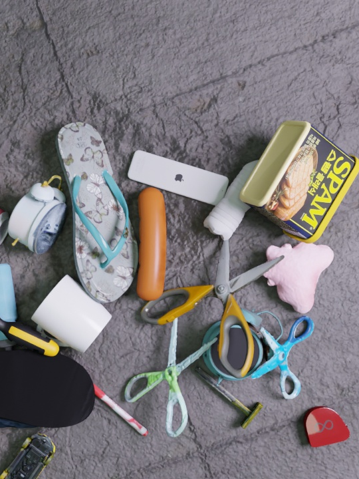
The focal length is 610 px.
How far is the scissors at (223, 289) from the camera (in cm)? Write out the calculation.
Edges: (283, 256), (214, 359)
Actual size across the view ≈ 16.9 cm
Apparent size = √((283 - 214)² + (359 - 256)²) = 124 px
Depth = focal length · actual size / apparent size = 610 · 16.9 / 124 = 83.1 cm
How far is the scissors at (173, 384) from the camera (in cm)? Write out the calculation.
Edges: (215, 337), (169, 436)
Actual size across the view ≈ 15.3 cm
Apparent size = √((215 - 169)² + (436 - 337)²) = 109 px
Depth = focal length · actual size / apparent size = 610 · 15.3 / 109 = 85.6 cm
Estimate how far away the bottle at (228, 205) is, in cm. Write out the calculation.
Edges: (257, 160), (207, 228)
Actual size across the view ≈ 12.1 cm
Apparent size = √((257 - 207)² + (228 - 160)²) = 84 px
Depth = focal length · actual size / apparent size = 610 · 12.1 / 84 = 87.9 cm
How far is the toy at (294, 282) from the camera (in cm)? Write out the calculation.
Edges: (301, 242), (301, 314)
Actual size across the view ≈ 10.1 cm
Apparent size = 314 - 242 = 72 px
Depth = focal length · actual size / apparent size = 610 · 10.1 / 72 = 85.6 cm
